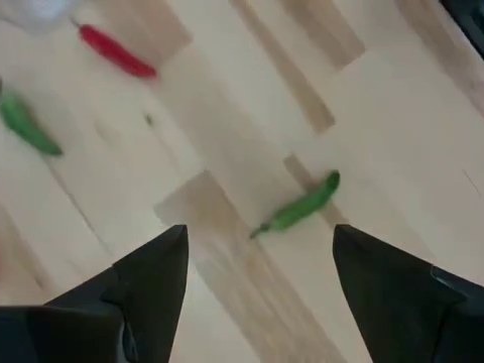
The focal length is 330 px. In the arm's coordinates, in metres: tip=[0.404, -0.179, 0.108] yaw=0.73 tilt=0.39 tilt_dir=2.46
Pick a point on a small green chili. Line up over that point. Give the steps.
Small green chili: pixel (297, 206)
Spot straight below the gripper: (257, 219)
Error right in the picture: about 0.026 m
Error up in the picture: about 0.008 m
Picture right, in the arm's axes = (cos(yaw), sin(yaw)) = (cos(0.73), sin(0.73)) = (0.745, 0.667)
Picture up, in the arm's axes = (-sin(yaw), cos(yaw)) = (-0.667, 0.745)
Move = error right * picture right + error up * picture up = 0.026 * (0.745, 0.667) + 0.008 * (-0.667, 0.745) = (0.014, 0.023) m
Goal = tip + move = (0.404, -0.179) + (0.014, 0.023) = (0.418, -0.156) m
Distance to move = sqrt(0.014^2 + 0.023^2) = 0.027 m
Lined up to begin with (within 0.02 m)? 0.027 >= 0.02, so no
